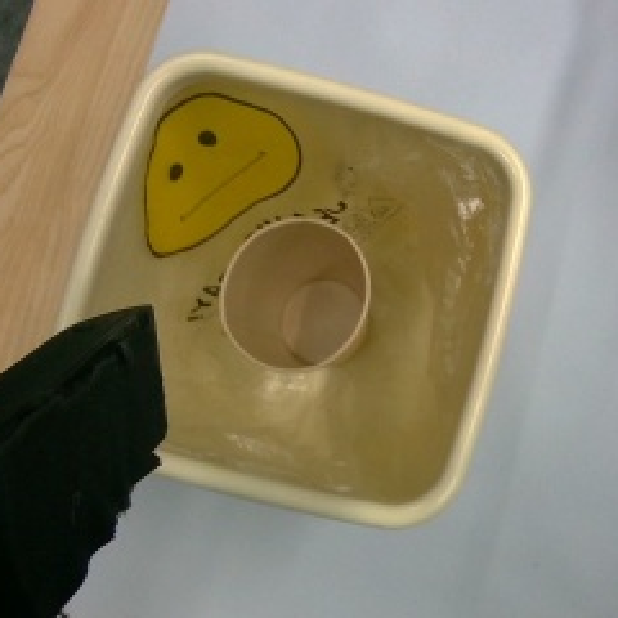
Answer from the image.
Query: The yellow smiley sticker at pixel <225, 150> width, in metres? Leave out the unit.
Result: 0.066
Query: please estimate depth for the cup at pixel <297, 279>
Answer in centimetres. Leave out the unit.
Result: 33.0
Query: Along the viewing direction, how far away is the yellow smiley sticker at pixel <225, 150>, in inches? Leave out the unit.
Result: 9.7
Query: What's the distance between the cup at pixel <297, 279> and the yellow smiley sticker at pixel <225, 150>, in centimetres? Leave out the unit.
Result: 10.0
